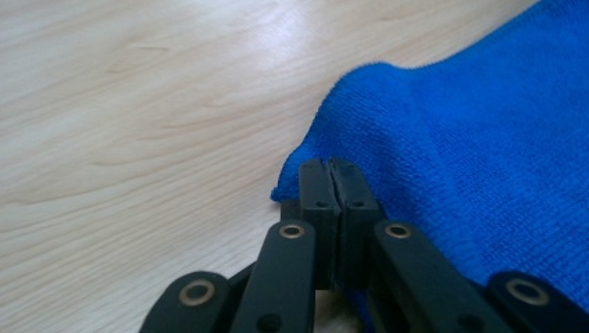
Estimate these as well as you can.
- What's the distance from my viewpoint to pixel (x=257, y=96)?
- Roughly 14.7 centimeters.
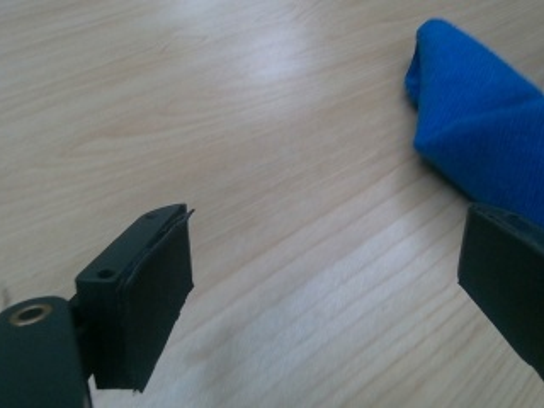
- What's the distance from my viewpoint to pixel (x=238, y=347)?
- Roughly 13.7 centimeters.
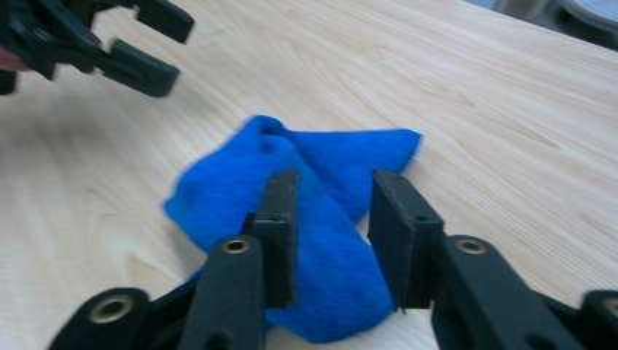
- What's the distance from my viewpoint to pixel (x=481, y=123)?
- Roughly 26.3 centimeters.
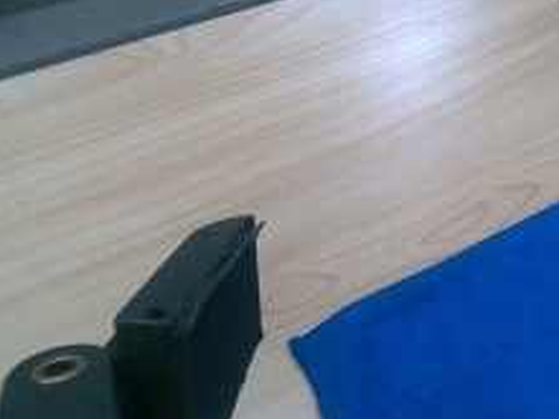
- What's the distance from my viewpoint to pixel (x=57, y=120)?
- Roughly 28.7 centimeters.
